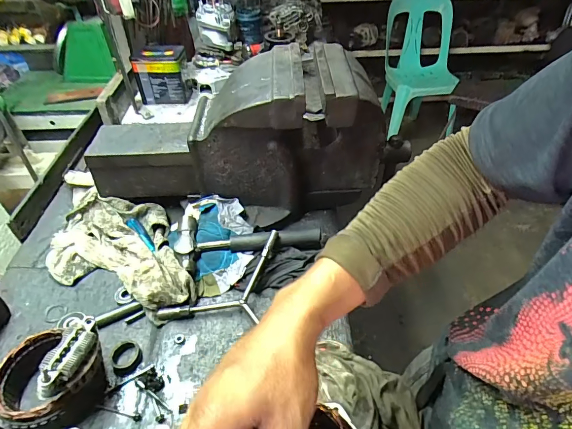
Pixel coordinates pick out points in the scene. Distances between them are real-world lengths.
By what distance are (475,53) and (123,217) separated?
103.07 inches

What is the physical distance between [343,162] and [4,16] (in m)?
1.698

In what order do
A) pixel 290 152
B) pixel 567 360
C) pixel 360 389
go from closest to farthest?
pixel 567 360, pixel 360 389, pixel 290 152

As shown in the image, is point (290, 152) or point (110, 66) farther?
point (110, 66)

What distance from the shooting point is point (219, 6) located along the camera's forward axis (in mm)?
1227

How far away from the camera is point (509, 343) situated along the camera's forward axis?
297 millimetres

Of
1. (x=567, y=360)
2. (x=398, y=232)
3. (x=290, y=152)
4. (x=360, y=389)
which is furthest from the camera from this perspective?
(x=290, y=152)

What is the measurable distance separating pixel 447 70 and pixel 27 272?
8.226 feet

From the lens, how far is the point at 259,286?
59.3 centimetres

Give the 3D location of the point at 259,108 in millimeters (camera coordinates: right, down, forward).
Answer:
(-39, -153, 530)

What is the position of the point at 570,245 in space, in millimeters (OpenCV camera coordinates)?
(187, 21, 241)

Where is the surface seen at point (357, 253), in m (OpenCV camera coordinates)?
(0.055, 0.030, 0.282)

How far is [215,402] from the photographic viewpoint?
0.225 meters

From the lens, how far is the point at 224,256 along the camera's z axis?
621 mm

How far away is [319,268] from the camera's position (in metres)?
0.289

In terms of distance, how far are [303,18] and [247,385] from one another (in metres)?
1.290

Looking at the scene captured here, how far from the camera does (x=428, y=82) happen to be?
7.687 feet

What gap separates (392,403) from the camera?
0.423 meters

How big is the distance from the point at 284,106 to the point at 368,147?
0.613 ft

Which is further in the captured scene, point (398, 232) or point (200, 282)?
point (200, 282)

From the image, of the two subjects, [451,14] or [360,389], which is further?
[451,14]

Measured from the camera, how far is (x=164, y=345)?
541 millimetres

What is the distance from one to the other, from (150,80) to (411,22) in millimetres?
1950
